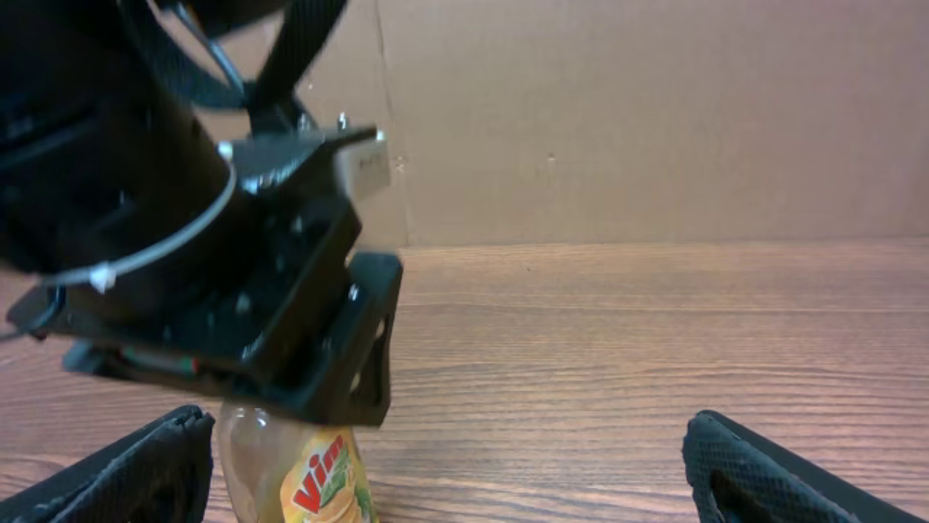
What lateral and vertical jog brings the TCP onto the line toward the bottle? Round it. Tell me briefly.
Translate 3 inches to the left and 3 inches down.
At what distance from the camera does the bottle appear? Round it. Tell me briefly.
Roughly 8 inches from the viewpoint.
